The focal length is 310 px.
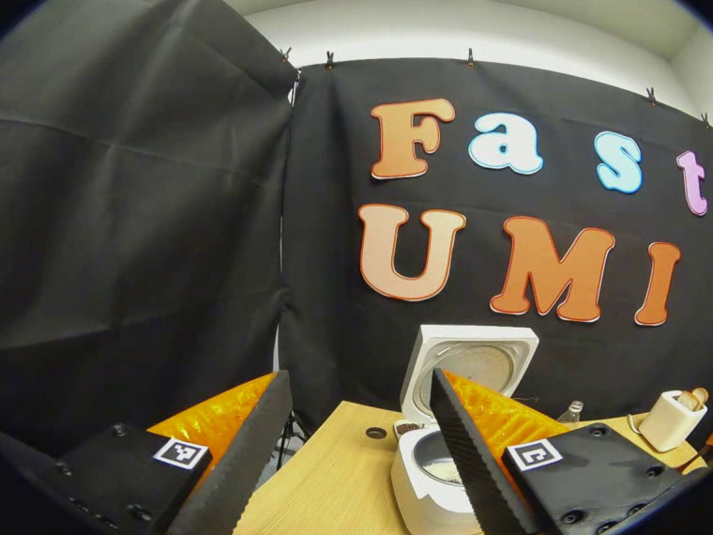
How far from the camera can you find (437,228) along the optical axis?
77.7cm

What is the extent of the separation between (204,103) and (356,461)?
1.013m

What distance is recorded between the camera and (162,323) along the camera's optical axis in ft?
1.781

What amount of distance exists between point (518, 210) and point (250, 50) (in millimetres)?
917

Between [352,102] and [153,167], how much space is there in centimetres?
65.5

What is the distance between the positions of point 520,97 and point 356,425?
1.198m

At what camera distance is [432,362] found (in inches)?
16.43

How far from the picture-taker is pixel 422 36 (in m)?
0.776

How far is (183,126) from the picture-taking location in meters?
0.515

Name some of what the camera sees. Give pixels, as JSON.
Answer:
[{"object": "wooden table", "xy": [323, 522]}, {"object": "white rice cooker", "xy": [428, 498]}, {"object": "toaster", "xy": [668, 419]}]

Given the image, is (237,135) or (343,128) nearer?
(237,135)

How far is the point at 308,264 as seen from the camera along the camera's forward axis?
948 mm

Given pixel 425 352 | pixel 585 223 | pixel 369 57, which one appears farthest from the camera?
pixel 369 57

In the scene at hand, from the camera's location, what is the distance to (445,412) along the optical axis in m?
0.110

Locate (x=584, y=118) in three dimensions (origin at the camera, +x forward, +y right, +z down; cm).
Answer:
(60.7, 70.1, -50.7)

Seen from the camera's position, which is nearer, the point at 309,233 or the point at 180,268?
the point at 180,268

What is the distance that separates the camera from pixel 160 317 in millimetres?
539

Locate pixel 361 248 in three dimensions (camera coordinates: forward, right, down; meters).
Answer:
(0.871, 0.015, -0.063)
